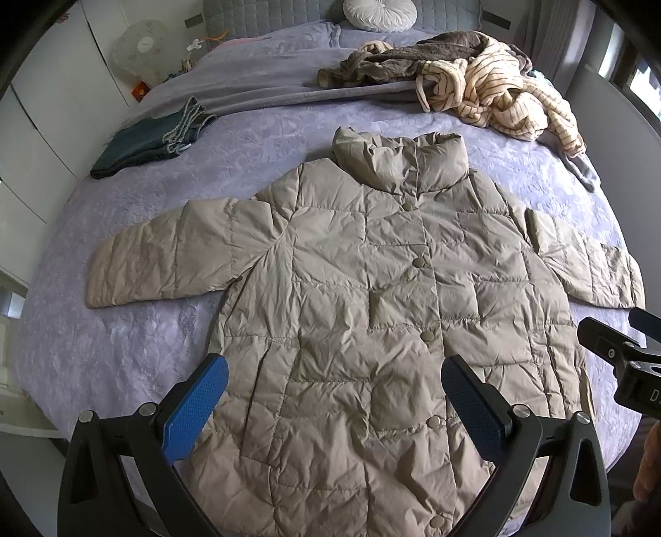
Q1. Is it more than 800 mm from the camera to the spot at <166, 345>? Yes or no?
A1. No.

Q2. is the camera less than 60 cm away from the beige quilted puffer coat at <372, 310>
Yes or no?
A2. Yes.

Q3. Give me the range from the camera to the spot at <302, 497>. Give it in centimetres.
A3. 20.3 cm.

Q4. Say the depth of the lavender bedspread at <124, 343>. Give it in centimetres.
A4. 32.0 cm.

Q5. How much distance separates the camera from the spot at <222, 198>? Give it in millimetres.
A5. 395 mm.

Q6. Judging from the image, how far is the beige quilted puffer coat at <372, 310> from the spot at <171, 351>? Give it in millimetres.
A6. 294 mm.

